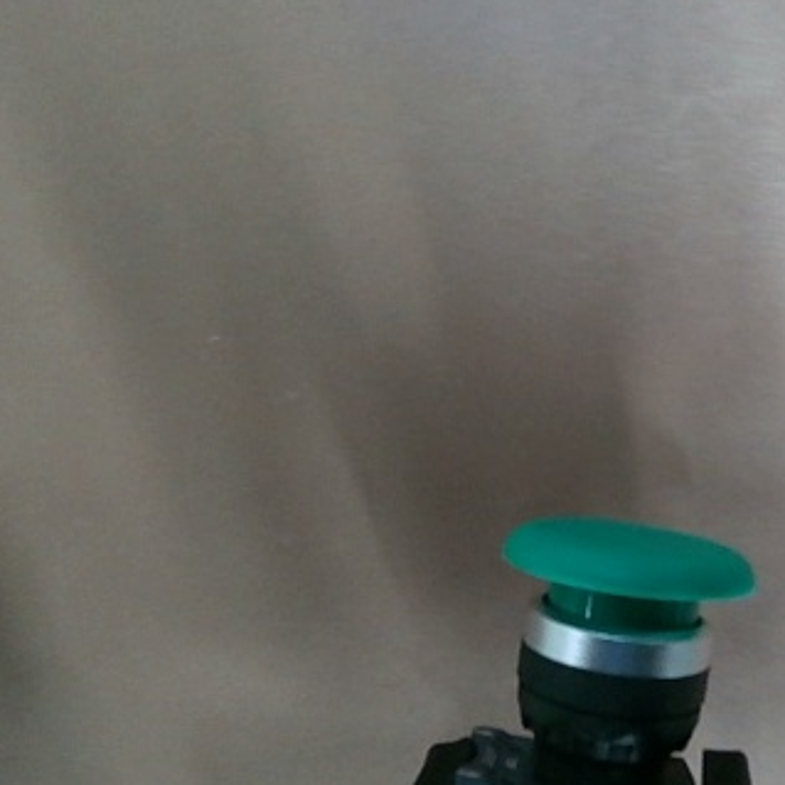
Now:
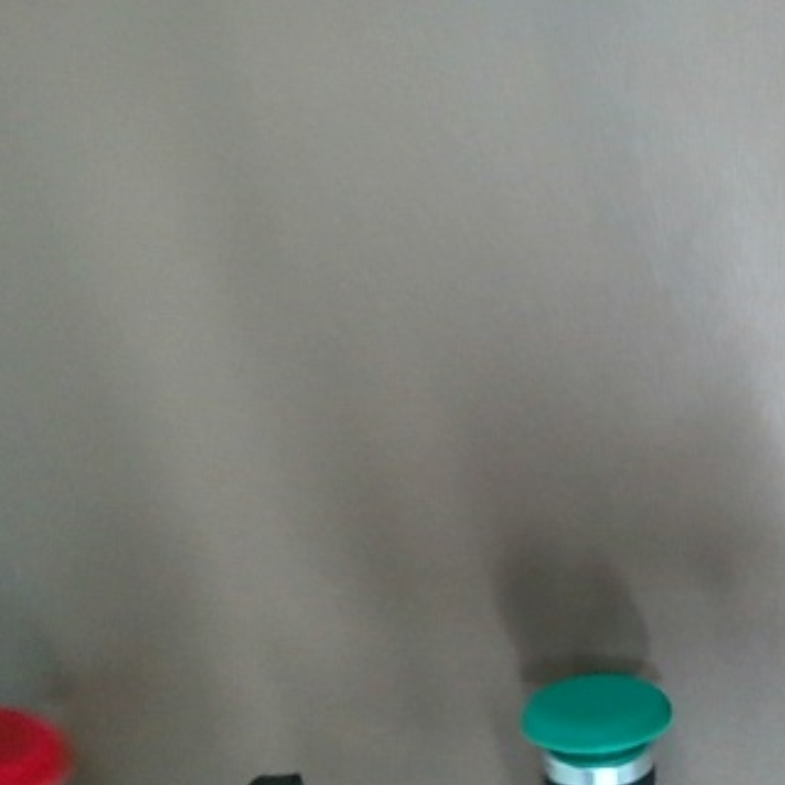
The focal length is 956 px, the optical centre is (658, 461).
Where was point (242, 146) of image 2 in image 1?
out of view
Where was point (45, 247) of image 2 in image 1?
out of view
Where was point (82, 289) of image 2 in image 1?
out of view
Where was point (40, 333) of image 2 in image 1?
out of view
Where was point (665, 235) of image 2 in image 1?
out of view
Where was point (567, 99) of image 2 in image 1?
out of view
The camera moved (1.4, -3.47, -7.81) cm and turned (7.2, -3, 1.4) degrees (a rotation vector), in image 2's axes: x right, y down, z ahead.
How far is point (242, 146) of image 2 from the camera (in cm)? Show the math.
In image 1: out of view, so can't triangulate
Depth by eye ≈ 25.2 cm
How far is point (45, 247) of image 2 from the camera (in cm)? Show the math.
In image 1: out of view, so can't triangulate
Depth by eye ≈ 25.5 cm
